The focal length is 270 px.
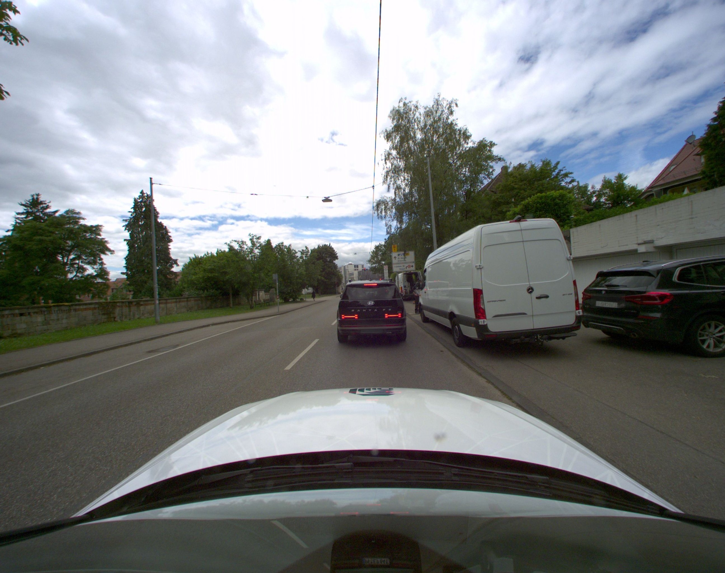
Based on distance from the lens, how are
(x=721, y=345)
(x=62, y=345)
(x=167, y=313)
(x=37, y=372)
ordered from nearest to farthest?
1. (x=721, y=345)
2. (x=37, y=372)
3. (x=62, y=345)
4. (x=167, y=313)

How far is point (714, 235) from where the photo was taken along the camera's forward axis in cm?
724

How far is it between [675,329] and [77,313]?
22394 millimetres

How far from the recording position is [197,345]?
28.9 ft

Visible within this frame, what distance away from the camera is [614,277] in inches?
223

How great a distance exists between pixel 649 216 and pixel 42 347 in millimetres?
20940

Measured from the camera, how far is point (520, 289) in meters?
5.01

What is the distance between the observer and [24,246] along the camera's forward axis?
32947mm

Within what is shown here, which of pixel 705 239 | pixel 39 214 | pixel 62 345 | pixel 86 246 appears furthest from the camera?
pixel 39 214

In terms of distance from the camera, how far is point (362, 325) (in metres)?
6.79

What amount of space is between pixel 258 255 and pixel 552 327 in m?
24.9

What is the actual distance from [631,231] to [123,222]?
201 feet

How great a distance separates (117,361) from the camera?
740 cm

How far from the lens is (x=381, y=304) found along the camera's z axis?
673 cm

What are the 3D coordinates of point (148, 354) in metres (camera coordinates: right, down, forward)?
(-6.42, 2.02, 7.97)

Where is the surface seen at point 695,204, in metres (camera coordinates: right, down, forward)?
(9.22, -2.22, 7.63)

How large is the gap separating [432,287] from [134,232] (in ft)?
181

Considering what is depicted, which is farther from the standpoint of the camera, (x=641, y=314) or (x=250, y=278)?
(x=250, y=278)

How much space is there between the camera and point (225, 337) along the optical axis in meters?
10.1

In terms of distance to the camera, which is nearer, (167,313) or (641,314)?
(641,314)

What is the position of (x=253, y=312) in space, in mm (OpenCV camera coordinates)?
(-8994, 2140, 21419)

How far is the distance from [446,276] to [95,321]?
19.1 m
